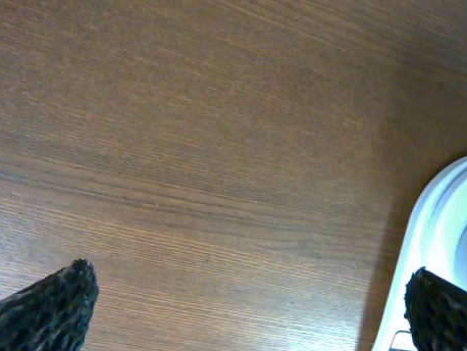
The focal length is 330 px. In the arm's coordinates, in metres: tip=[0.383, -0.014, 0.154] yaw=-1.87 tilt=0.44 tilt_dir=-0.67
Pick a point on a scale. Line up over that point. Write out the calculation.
Scale: pixel (431, 238)
Spot straight below the gripper: (220, 202)
Error right in the image ≈ 0.161 m
Error up in the image ≈ -0.026 m
Image right, in the arm's axes = (cos(yaw), sin(yaw)) = (cos(-1.87), sin(-1.87)) = (-0.295, -0.956)
Image up, in the arm's axes = (-sin(yaw), cos(yaw)) = (0.956, -0.295)
Move = error right × image right + error up × image up = 0.161 × (-0.295, -0.956) + (-0.026) × (0.956, -0.295) = (-0.072, -0.146) m
New position = tip + move = (0.383, -0.014) + (-0.072, -0.146) = (0.311, -0.160) m
Length of the move = √((-0.072)² + (-0.146)²) = 0.163 m
Lined up already (within 0.02 m)? 0.163 ≥ 0.02, so no
